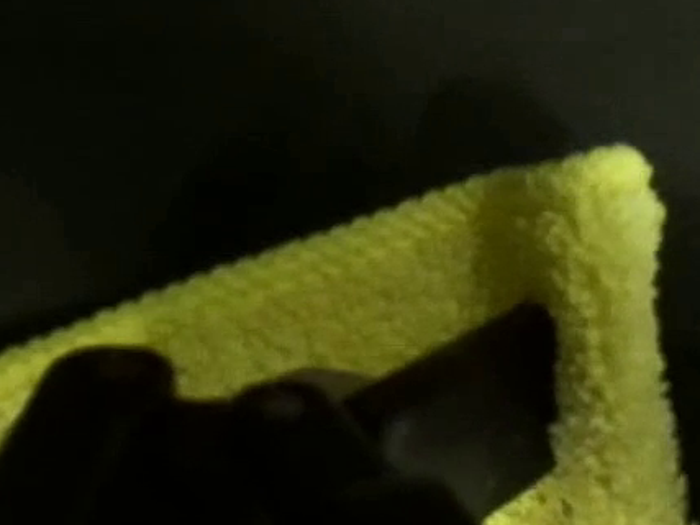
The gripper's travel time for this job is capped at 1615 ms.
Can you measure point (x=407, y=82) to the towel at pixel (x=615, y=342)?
1.7 in
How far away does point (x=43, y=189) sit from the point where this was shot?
6.2 in
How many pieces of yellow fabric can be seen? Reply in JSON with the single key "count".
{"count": 1}
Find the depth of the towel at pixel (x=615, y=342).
5.8 in
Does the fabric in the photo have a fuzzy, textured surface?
Yes, the fabric looks fuzzy and textured.
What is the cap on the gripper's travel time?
1615 ms
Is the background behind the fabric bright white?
No, the background behind the fabric is very dark.
